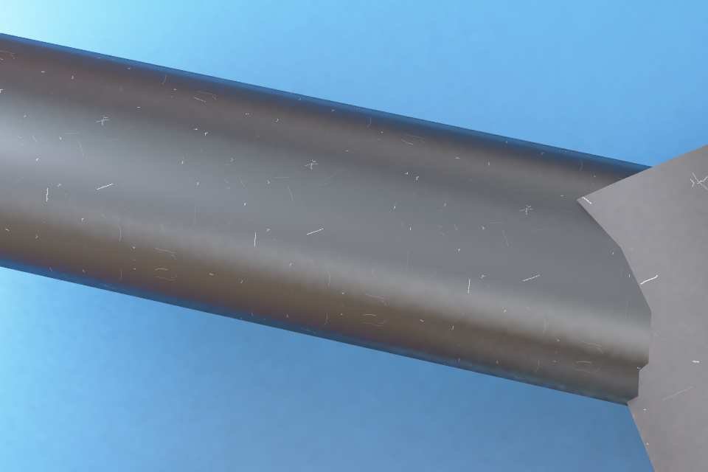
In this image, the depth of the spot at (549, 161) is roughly 58 cm.
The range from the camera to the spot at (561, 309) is 56 cm.
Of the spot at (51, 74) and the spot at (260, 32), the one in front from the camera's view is the spot at (51, 74).
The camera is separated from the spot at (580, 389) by 58 cm.
